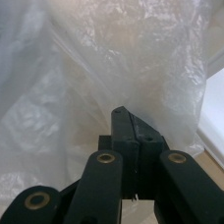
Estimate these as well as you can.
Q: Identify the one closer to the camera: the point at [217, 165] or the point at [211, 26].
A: point at [211, 26]
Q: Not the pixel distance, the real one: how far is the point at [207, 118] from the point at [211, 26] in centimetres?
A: 7.2
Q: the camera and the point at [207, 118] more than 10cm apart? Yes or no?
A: yes
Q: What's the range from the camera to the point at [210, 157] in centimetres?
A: 13.8
